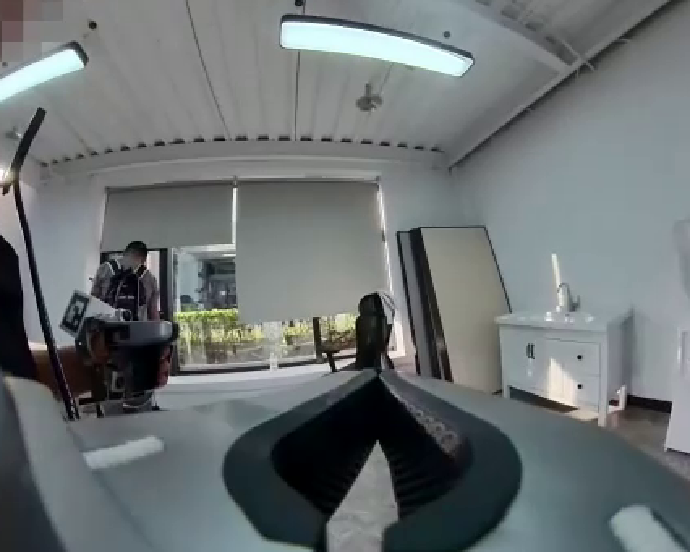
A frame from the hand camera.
How far does the spot at pixel 428,279 lie from the point of view of this shot? Give it in meters. Tell me briefly.
It's roughly 2.43 m from the lens.
how far the spot at pixel 204,284 from the spot at pixel 201,381
Give it in meters. Tell me briefly.
I'd say 1.07 m.
Out of the spot at pixel 374,172 and the spot at pixel 381,356, which one is the farther away? Tell me briefly.
The spot at pixel 374,172, by depth.
Hey, which is nearer the camera, the spot at pixel 204,284 or the spot at pixel 501,331? Tell me briefly.
The spot at pixel 501,331, by the look of it.
